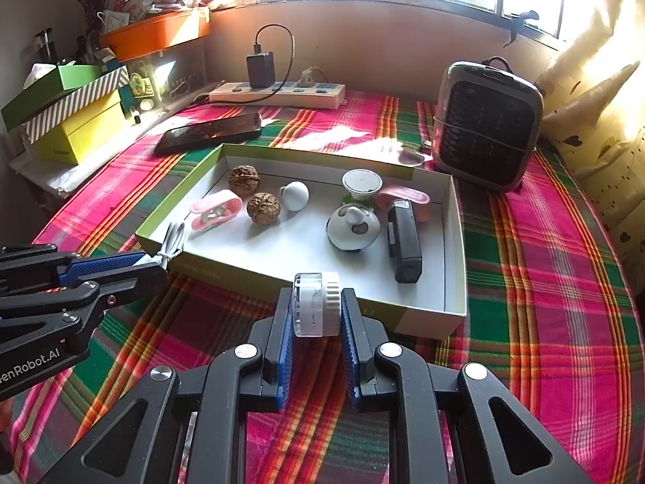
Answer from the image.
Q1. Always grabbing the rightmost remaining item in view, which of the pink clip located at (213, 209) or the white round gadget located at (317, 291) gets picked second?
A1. the pink clip

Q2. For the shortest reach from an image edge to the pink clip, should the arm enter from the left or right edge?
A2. left

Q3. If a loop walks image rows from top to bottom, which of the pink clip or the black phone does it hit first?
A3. the black phone

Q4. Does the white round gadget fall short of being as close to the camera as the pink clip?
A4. no

